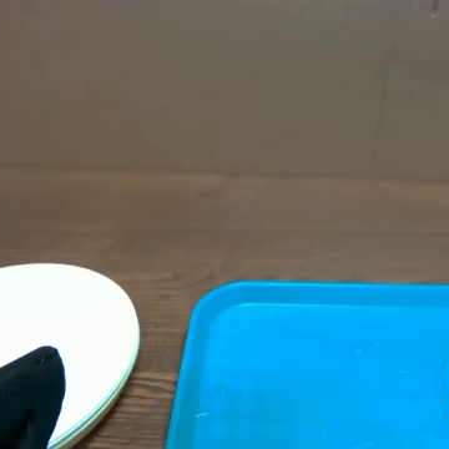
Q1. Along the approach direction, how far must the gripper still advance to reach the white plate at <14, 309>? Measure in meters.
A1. 0.197 meters.

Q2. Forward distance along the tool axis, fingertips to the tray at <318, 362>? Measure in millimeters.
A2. 159 millimeters.

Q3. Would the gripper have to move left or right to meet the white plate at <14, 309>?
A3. Left.

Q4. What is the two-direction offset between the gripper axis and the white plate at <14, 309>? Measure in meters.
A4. Left: 0.205 meters / down: 0.137 meters.

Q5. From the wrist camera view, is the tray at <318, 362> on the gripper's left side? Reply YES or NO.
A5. NO.

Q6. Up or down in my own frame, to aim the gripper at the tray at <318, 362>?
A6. Down.

